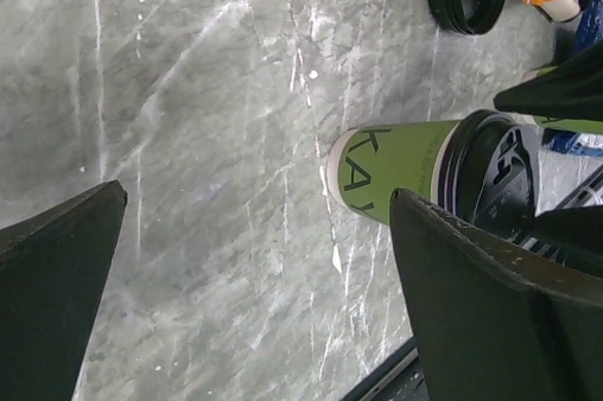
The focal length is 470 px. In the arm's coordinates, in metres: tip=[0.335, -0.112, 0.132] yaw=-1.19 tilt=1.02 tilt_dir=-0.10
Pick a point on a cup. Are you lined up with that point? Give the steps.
Cup: pixel (417, 171)
Spot straight below the gripper: (123, 166)
Offset right in the image ≈ 0.144 m
Offset up in the image ≈ -0.003 m
Image right, in the arm's axes = (cos(yaw), sin(yaw)) = (cos(-1.19), sin(-1.19)) = (0.372, -0.928)
Image up, in the arm's axes = (-sin(yaw), cos(yaw)) = (0.928, 0.372)
Move = offset right * image right + offset up * image up = 0.144 * (0.372, -0.928) + (-0.003) * (0.928, 0.372) = (0.051, -0.135) m
Goal = tip + move = (0.335, -0.112) + (0.051, -0.135) = (0.386, -0.247) m
Distance to move = sqrt(0.051^2 + (-0.135)^2) = 0.144 m
Lined up (within 0.02 m)? 0.144 >= 0.02, so no
